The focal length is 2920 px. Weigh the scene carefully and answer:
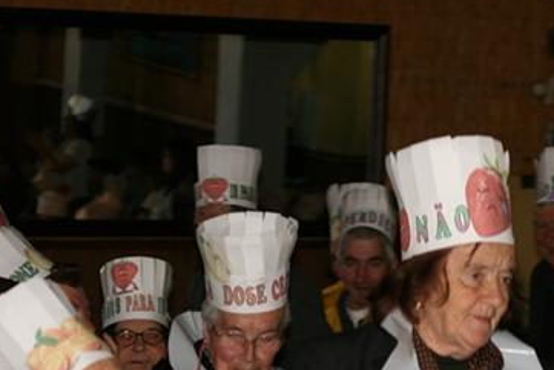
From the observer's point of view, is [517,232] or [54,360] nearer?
[54,360]

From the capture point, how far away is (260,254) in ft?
18.5

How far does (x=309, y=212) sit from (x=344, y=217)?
5.64m

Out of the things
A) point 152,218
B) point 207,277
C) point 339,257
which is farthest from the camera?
point 152,218

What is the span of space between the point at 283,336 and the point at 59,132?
779cm

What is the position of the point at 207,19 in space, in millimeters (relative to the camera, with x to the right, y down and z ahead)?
(-328, -787, 13916)

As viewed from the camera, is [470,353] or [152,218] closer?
[470,353]

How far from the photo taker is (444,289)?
4.44 metres

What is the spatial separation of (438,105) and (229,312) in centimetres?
916

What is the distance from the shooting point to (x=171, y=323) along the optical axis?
6.68 metres

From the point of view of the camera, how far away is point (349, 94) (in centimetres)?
1439

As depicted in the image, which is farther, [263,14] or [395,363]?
[263,14]

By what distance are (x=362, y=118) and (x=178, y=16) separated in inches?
46.6

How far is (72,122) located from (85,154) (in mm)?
164

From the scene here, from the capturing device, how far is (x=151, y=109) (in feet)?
45.4

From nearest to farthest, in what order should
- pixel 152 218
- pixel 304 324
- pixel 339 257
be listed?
pixel 304 324 → pixel 339 257 → pixel 152 218

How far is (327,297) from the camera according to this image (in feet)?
30.6

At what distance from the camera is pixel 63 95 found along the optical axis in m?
13.5

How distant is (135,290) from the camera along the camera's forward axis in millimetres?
7188

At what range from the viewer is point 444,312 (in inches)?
173

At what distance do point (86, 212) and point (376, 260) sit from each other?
5.34 m

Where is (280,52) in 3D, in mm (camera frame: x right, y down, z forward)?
(15, -641, 14224)

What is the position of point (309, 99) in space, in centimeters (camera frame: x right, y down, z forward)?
(16, -42, 1424)
